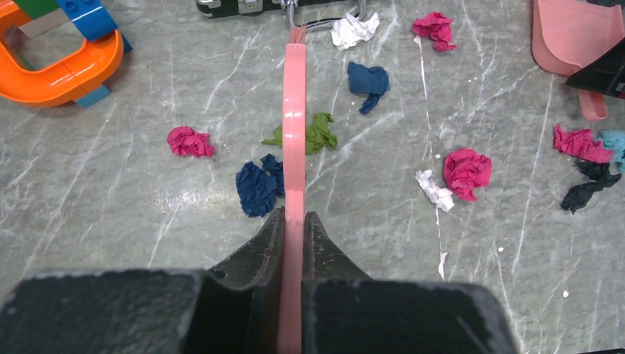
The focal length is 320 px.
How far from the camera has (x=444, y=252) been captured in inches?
15.26

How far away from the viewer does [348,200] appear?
376 millimetres

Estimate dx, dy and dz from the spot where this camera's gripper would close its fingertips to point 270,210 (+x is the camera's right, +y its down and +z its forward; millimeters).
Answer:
(-39, 17, 199)

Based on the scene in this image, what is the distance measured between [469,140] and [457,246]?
140mm

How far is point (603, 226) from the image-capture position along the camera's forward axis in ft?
1.426

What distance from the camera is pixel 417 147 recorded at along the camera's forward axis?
40.3 centimetres

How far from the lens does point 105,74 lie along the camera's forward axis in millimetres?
317

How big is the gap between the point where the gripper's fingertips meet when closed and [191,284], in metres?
0.115

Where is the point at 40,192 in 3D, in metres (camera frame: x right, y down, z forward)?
(-0.277, 0.014, 0.320)

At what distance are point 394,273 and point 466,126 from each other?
216 millimetres

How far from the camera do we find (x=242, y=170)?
0.342m

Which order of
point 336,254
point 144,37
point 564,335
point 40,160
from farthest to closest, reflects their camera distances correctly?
point 564,335, point 144,37, point 40,160, point 336,254

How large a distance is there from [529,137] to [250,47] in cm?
39.2

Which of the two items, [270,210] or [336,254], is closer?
[336,254]

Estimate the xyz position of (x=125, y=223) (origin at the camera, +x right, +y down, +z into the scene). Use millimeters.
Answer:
(-195, 46, 330)

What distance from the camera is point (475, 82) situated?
1.424 feet

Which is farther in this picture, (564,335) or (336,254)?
(564,335)

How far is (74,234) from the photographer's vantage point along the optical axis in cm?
32.0

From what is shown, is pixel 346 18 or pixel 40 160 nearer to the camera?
pixel 40 160

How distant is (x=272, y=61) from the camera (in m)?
0.387

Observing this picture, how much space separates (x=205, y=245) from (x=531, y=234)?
40.8 cm

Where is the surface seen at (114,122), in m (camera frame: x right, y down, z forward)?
(-0.215, -0.061, 0.344)

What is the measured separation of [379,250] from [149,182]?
26.8 cm

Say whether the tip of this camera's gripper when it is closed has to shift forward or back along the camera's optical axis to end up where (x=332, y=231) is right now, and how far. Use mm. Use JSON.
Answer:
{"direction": "forward", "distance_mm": 218}

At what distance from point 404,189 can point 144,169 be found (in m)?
0.301

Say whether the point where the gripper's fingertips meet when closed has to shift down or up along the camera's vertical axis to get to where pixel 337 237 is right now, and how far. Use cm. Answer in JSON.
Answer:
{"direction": "down", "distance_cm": 4.9}

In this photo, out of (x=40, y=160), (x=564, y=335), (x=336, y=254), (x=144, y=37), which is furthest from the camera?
(x=564, y=335)
